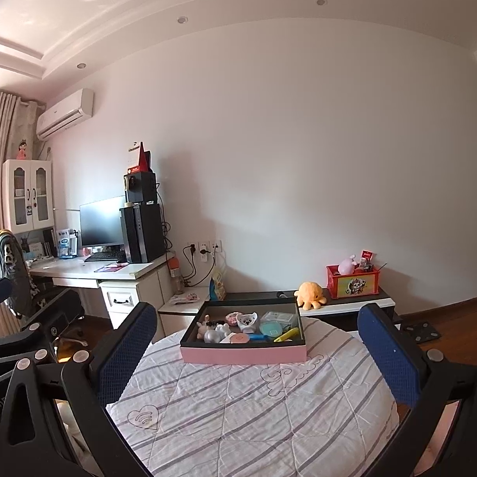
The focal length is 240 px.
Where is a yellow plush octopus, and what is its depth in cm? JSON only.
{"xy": [308, 294], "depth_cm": 137.7}
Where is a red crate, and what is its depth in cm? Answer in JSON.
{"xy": [360, 283], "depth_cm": 141.6}
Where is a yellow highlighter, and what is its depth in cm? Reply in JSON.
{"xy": [293, 331], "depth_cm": 55.2}
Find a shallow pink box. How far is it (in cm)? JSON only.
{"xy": [193, 351], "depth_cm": 48.5}
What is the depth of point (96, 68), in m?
1.55
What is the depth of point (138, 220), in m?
1.37
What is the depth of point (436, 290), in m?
1.56
